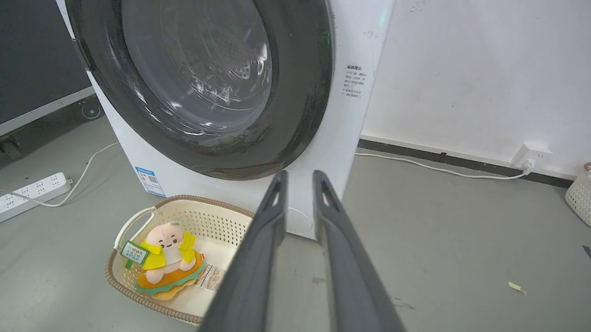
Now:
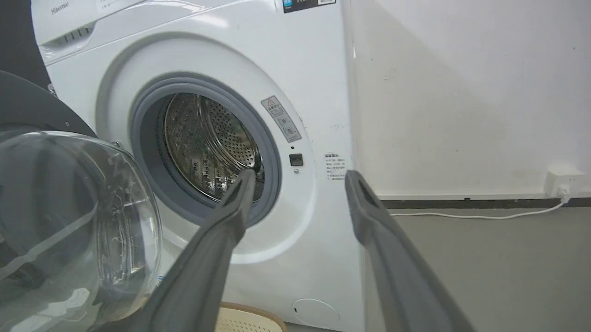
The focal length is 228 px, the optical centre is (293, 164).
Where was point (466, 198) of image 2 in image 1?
[443, 153]
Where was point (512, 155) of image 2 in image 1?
[498, 122]
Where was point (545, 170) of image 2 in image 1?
[520, 143]
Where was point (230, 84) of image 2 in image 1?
out of view
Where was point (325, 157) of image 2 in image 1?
[347, 67]
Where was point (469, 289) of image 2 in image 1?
[423, 226]
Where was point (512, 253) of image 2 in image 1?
[466, 205]
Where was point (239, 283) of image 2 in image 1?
[224, 187]
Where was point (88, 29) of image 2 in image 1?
out of view
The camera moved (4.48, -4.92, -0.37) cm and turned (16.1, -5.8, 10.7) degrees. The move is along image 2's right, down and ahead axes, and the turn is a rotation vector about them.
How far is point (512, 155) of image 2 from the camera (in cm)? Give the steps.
In image 1: (498, 122)
Lens distortion: too large to triangulate
Depth ≈ 74.8 cm
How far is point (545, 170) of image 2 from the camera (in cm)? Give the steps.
In image 1: (520, 143)
Lens distortion: too large to triangulate
Depth ≈ 74.2 cm
